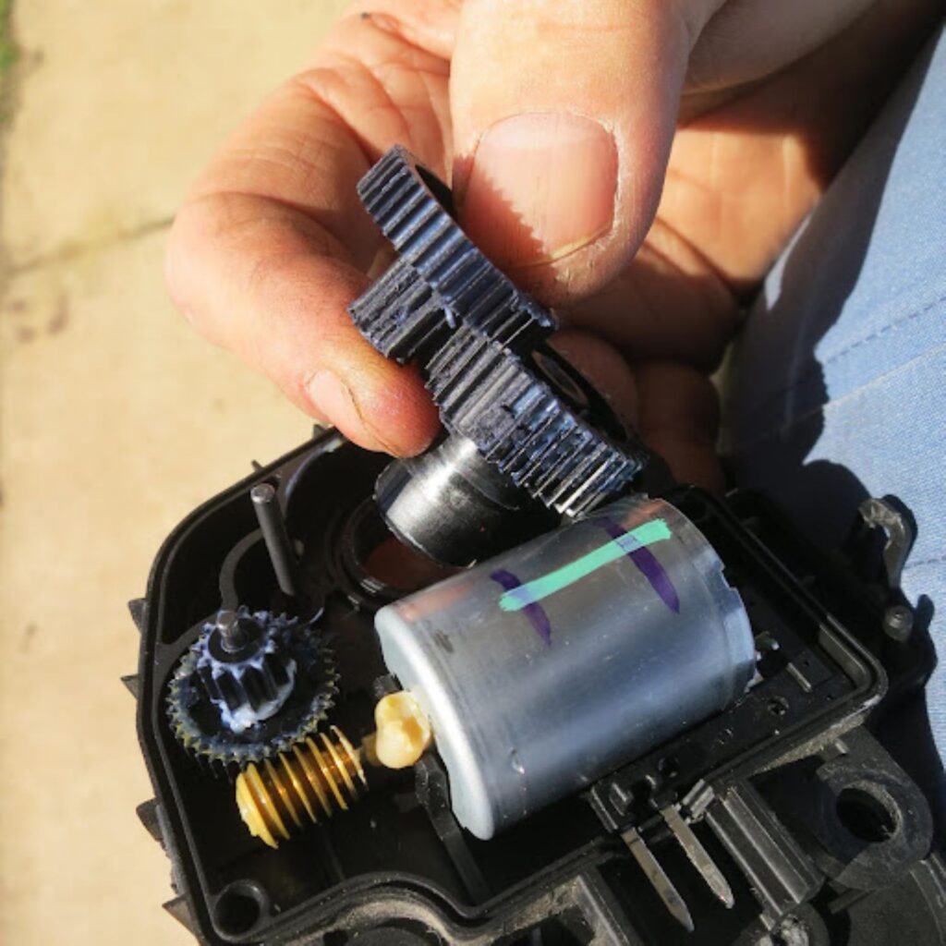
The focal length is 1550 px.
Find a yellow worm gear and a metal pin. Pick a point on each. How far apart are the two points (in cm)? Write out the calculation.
Yellow worm gear: at (300, 786), depth: about 15.8 cm
Metal pin: at (276, 539), depth: about 17.5 cm
Difference in the image plane: about 2.5 cm
Depth difference = 17.5 - 15.8 = 1.7 cm
Total distance = sqrt(difference in the image plane^2 + depth difference^2) = sqrt(2.5^2 + 1.7^2) = 3.0 cm
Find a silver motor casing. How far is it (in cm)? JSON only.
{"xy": [568, 656], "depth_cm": 14.7}
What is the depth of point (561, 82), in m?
0.16
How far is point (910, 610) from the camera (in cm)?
17.8
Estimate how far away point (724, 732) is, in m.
0.16
